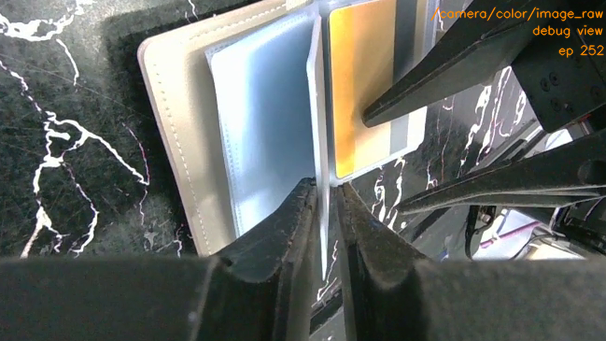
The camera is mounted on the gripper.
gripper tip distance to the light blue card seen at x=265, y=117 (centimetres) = 3
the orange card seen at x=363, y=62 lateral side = right
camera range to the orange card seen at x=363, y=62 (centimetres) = 18
